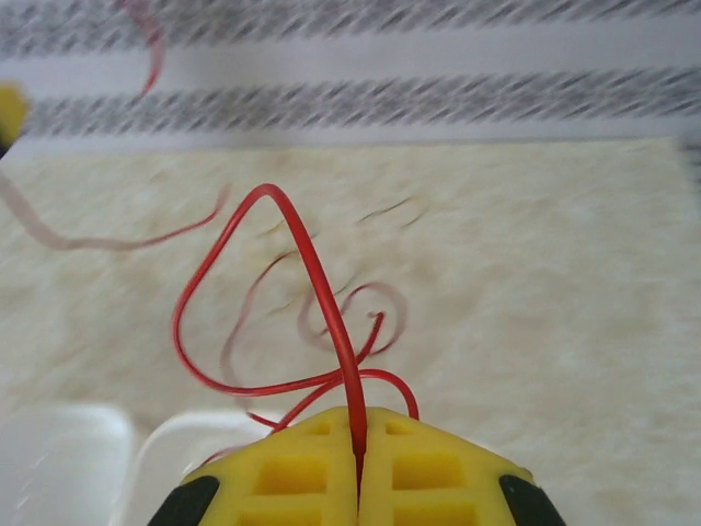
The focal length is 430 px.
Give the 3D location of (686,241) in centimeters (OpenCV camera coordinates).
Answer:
(39.0, -3.0, 49.5)

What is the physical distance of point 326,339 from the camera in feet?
1.605

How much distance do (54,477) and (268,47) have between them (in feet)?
1.764

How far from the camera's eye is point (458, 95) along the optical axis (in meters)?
0.562

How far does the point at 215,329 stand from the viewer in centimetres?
51.4

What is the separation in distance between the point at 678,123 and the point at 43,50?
84.2 cm

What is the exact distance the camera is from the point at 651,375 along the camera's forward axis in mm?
424

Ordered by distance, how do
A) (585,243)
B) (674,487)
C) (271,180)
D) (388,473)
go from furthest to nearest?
(271,180)
(585,243)
(674,487)
(388,473)

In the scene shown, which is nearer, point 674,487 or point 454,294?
point 674,487

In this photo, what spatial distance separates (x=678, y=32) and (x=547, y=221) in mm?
241

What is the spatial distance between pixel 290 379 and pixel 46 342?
1.061 ft

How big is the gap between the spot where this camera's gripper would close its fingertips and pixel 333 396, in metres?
0.376

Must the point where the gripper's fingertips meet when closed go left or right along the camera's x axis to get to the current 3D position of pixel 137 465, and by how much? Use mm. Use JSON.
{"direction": "left", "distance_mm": 190}

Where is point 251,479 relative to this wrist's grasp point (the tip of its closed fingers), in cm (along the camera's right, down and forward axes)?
(-1.6, -0.3, -2.9)

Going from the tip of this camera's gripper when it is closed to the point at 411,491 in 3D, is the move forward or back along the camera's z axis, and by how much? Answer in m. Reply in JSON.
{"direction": "back", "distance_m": 0.033}

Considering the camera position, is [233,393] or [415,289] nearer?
[233,393]

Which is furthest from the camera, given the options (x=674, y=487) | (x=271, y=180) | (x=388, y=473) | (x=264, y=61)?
(x=271, y=180)

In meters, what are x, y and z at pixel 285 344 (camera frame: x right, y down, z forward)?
(-0.075, 0.088, 0.493)

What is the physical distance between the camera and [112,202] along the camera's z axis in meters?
0.650

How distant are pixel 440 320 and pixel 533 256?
140 mm

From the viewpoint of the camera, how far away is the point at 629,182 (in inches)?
21.63

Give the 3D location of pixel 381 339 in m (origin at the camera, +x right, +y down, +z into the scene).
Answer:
(0.034, 0.080, 0.481)

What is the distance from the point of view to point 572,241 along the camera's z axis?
1.688 ft

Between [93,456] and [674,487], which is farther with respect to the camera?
[93,456]

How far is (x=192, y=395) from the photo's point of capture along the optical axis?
47.4 cm

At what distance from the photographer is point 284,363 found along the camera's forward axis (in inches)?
18.92

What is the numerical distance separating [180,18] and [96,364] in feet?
1.392
